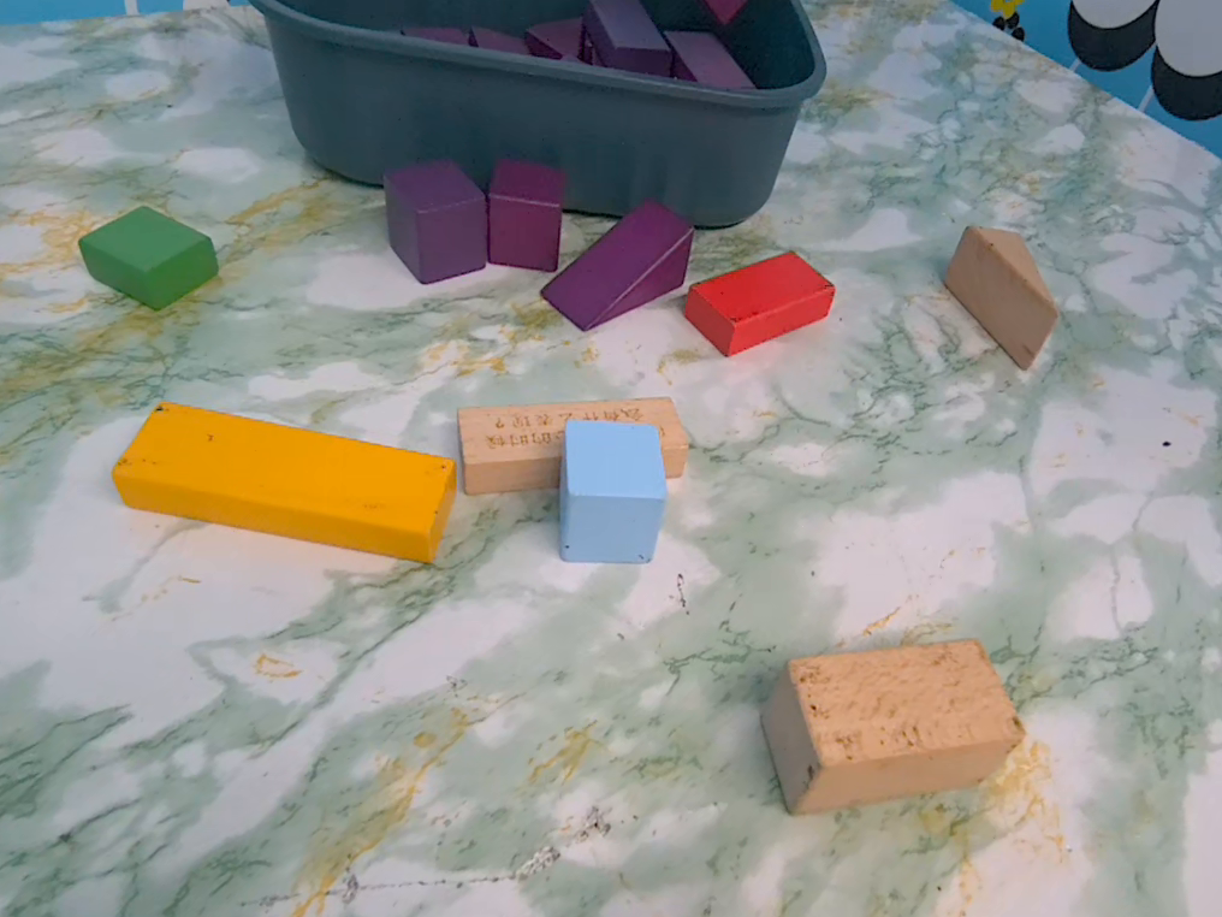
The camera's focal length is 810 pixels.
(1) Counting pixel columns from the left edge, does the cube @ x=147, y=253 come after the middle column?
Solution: no
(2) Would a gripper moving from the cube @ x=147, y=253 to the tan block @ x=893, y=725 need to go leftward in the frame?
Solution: no
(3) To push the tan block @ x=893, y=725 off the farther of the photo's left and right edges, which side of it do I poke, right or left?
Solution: right
